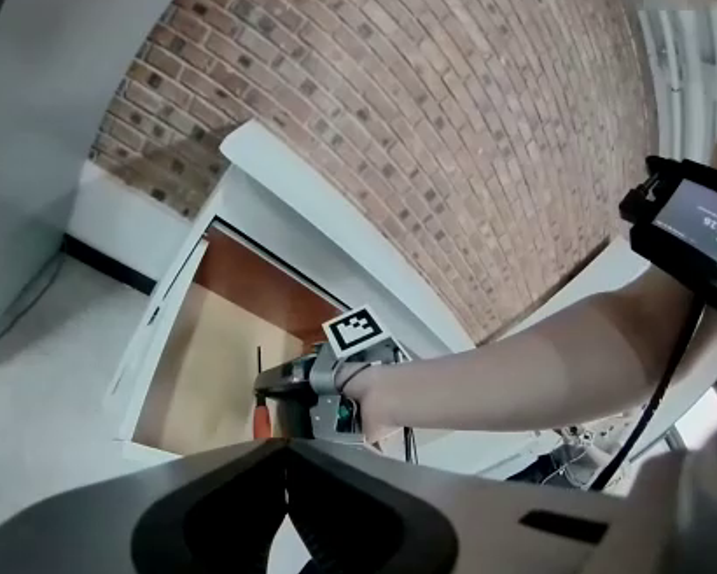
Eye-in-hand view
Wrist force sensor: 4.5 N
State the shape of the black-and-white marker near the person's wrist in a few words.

Flat and square

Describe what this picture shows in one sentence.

A person's arm with a gripper device reaches into an open white drawer beside a brick wall, with dark gripper fingers in the foreground.

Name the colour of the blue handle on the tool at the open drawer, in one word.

Orange

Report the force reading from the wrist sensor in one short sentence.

The wrist force sensor reads 4.5 N.

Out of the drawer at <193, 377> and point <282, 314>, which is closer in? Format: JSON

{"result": "drawer at <193, 377>"}

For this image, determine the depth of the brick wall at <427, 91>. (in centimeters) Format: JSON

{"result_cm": 78.3}

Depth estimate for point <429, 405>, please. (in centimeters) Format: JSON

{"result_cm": 22.9}

